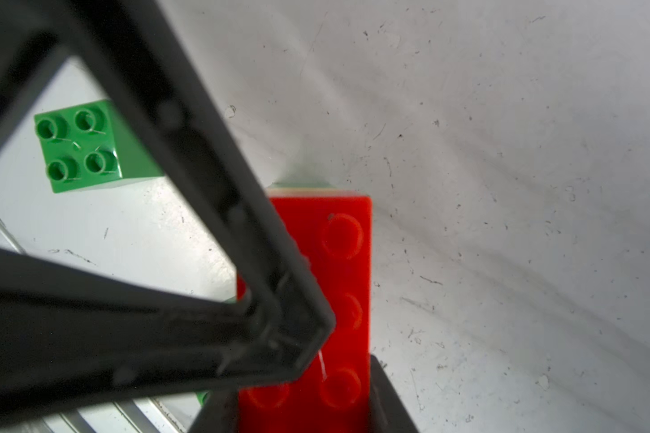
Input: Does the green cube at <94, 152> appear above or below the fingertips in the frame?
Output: above
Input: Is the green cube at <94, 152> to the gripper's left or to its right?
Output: left
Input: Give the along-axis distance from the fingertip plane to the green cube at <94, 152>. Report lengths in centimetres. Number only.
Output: 5.5
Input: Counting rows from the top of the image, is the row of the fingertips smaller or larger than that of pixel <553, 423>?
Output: smaller
